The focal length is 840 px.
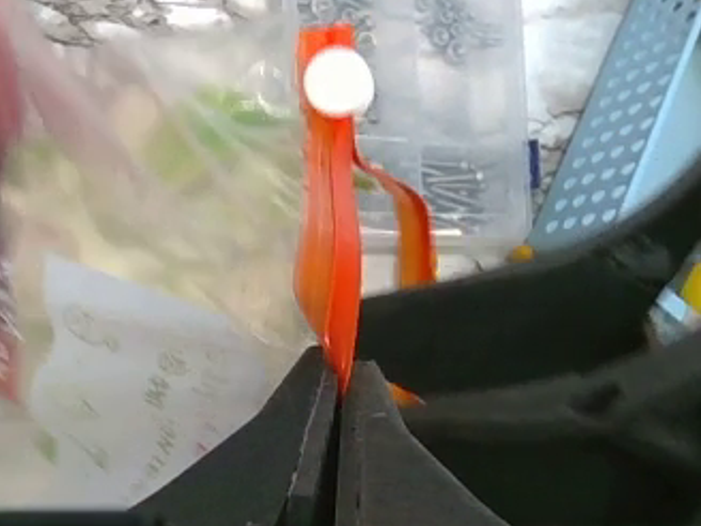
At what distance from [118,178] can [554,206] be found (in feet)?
0.81

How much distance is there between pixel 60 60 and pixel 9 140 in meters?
0.06

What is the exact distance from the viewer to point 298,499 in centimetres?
8.3

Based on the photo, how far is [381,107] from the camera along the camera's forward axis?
448 mm

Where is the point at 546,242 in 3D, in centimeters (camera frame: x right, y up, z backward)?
(11.0, 1.1, -46.9)

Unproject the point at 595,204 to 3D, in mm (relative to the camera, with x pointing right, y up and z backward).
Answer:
(131, 31, -446)

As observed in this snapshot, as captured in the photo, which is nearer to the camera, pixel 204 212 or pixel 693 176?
pixel 693 176

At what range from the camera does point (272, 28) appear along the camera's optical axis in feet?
1.39

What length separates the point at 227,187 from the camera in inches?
15.16

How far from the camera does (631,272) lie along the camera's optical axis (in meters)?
0.22

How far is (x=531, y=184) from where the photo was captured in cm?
44.6

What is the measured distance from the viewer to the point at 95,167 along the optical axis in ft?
1.19

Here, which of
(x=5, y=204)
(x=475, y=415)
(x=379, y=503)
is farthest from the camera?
(x=5, y=204)

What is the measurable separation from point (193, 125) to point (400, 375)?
0.661ft

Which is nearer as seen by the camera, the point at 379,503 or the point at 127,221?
the point at 379,503

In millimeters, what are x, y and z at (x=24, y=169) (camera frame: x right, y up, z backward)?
(-132, 38, -341)

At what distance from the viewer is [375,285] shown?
443mm

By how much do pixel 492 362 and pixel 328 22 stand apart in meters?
0.26

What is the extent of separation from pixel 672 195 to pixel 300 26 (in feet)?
0.85

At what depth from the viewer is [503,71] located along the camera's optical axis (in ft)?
1.57

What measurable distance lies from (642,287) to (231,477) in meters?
0.16

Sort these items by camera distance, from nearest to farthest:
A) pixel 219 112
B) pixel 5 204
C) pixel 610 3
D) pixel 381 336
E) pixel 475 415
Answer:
pixel 475 415 < pixel 381 336 < pixel 5 204 < pixel 219 112 < pixel 610 3
